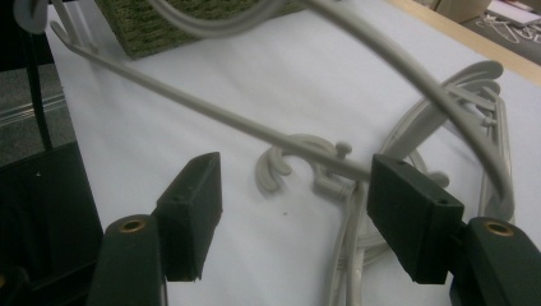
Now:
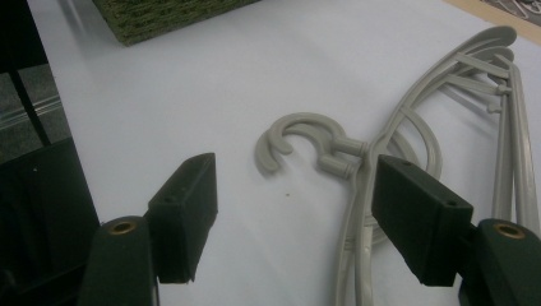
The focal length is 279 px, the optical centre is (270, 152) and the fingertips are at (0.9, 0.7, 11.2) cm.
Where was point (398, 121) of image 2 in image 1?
[391, 147]
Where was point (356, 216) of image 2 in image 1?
[349, 237]
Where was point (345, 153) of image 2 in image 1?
[340, 176]
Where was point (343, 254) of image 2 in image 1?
[336, 273]
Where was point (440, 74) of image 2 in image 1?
[432, 103]
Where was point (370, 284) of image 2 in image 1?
[360, 303]
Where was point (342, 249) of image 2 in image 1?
[335, 268]
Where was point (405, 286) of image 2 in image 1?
[393, 304]
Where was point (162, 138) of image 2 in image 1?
[166, 150]
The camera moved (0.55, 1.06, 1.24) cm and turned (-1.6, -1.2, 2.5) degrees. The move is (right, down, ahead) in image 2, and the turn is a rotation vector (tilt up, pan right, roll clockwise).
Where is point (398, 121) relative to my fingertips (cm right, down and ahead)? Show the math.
In image 1: (391, 147)
Lens distortion: small
Corrected for the turn = (391, 147) rotated by (1.6, 1.2, -2.5) degrees = (398, 134)
Shift in y = 134 - 121 = 13 px
Pixels from centre = 134 - 152 = -18 px
Depth = (focal length * move down - pixels from centre * move ahead) / shift = (279 * 1.06 - (-18) * 1.24) / 13 = (295.74 - (-22.32)) / 13 = 318.06 / 13 = 24.5 cm
Right of the camera: about 11.4 cm
Down from the camera: about -2.7 cm
From the fingertips = (right, down, depth) - fingertips = (11.4, -2.7, 24.5) - (0.9, 0.7, 11.2) = (10.5, -3.4, 13.3) cm
Between the fingers? no
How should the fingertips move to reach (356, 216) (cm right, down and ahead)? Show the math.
In image 1: (349, 237)
Lens distortion: small
Corrected for the turn = (349, 237) rotated by (1.6, 1.2, -2.5) degrees = (358, 225)
Shift in y = 225 - 216 = 9 px, too small to triangulate
Estimated depth: about 19.7 cm
Right of the camera = (x - centre x) * depth / focal length = (356 - 270) * 19.7 / 279 = 6.1 cm
Down from the camera = (y - centre y) * depth / focal length = (216 - 152) * 19.7 / 279 = 4.5 cm
From the fingertips = (right, down, depth) - fingertips = (6.1, 4.5, 19.7) - (0.9, 0.7, 11.2) = (5.2, 3.8, 8.5) cm
Between the fingers? no
